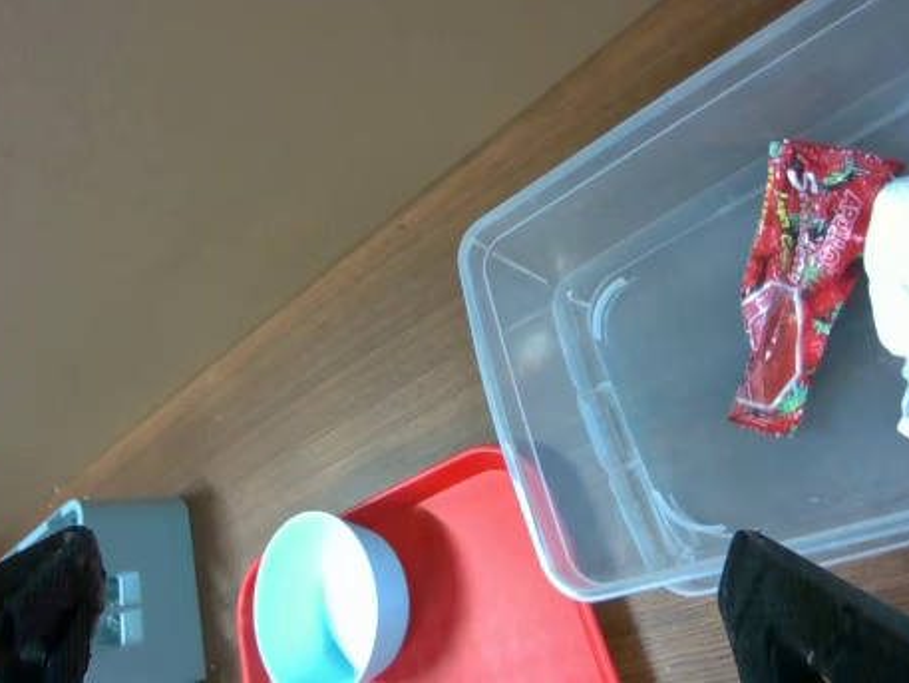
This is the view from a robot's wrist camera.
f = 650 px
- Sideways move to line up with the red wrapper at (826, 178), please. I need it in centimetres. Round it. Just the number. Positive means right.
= +19
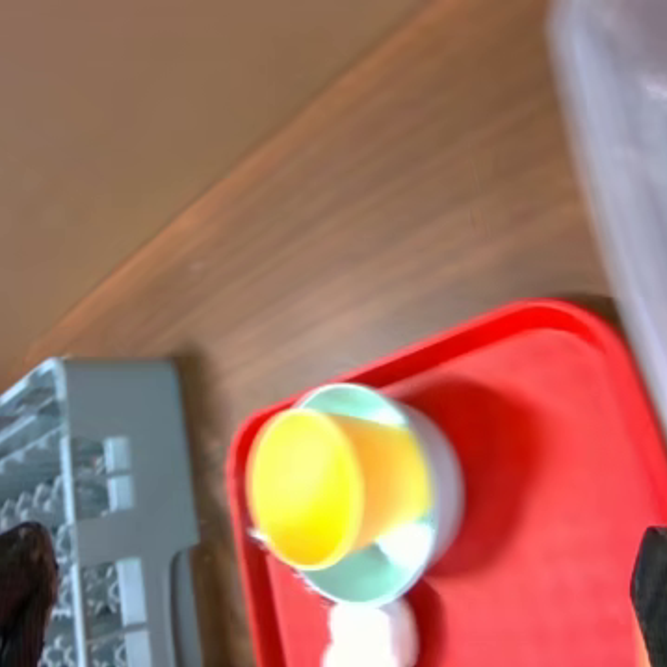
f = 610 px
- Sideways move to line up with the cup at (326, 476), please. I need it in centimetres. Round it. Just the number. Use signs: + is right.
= -1
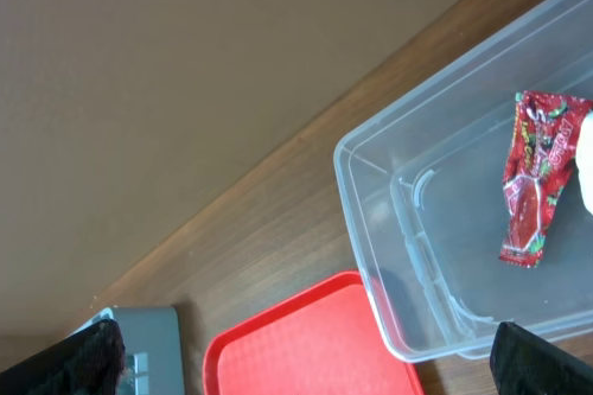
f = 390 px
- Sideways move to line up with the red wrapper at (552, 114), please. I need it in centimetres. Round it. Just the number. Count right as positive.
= +19
